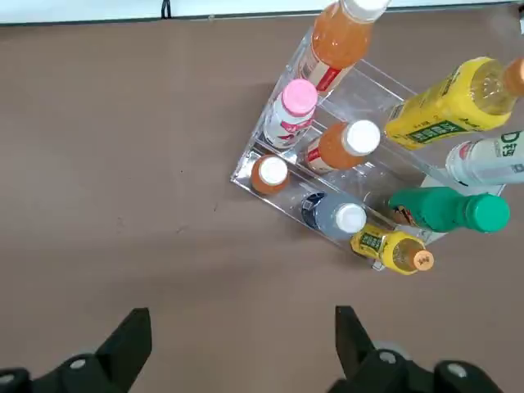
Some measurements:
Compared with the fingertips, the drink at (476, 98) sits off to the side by 20.5 centimeters right.
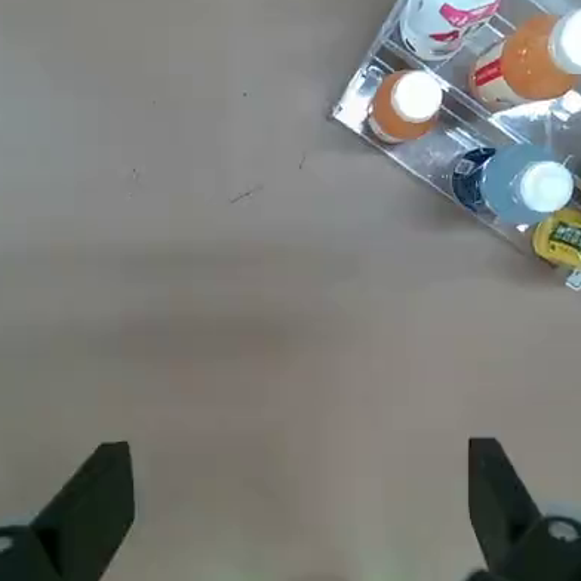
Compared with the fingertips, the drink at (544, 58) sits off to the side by 14.8 centimeters right.
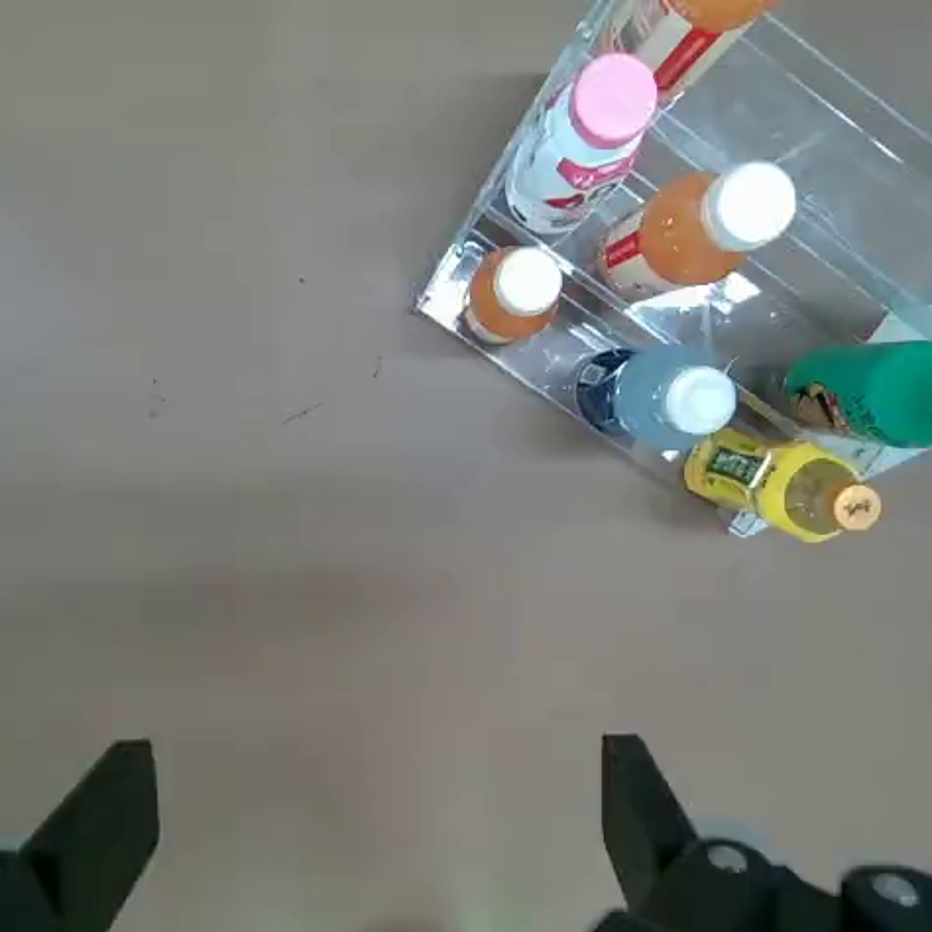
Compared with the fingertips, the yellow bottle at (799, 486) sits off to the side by 24.9 centimeters right.
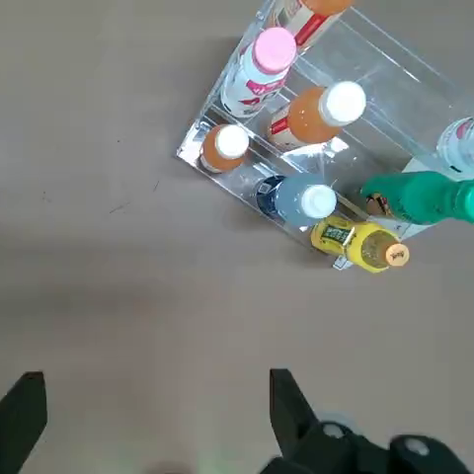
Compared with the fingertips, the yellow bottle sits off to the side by 25.0 centimeters right.
